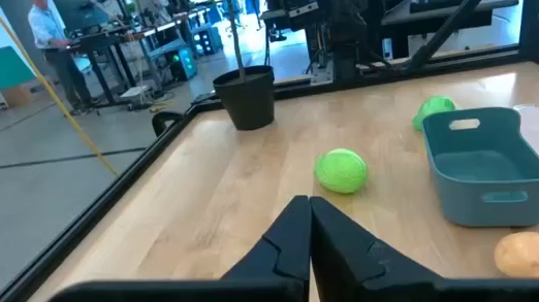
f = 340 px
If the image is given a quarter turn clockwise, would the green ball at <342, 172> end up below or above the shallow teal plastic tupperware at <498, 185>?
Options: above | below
above
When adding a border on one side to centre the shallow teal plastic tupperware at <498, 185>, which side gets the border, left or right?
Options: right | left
right
